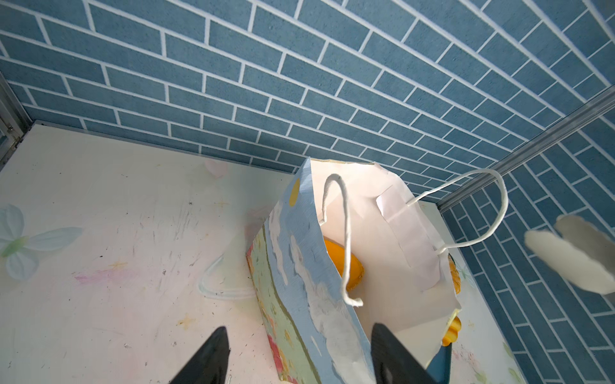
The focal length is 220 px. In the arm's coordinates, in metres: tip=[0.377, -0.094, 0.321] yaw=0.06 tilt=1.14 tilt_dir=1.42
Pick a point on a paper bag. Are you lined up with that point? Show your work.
Paper bag: at (319, 332)
Spot straight below the gripper: (210, 366)
Error right in the picture ~ 0.067 m
Error up in the picture ~ 0.017 m
Picture right, in the arm's axes = (cos(yaw), sin(yaw)) = (cos(0.06), sin(0.06)) = (0.998, 0.060)
Picture up, in the arm's axes = (-sin(yaw), cos(yaw)) = (-0.060, 0.998)
Move = error right * picture right + error up * picture up = 0.067 * (0.998, 0.060) + 0.017 * (-0.060, 0.998) = (0.066, 0.021) m
Goal = tip + move = (0.377, -0.094) + (0.066, 0.021) = (0.443, -0.073) m
Distance to move = sqrt(0.066**2 + 0.021**2) = 0.069 m
Lined up (within 0.02 m)? 0.069 >= 0.02, so no
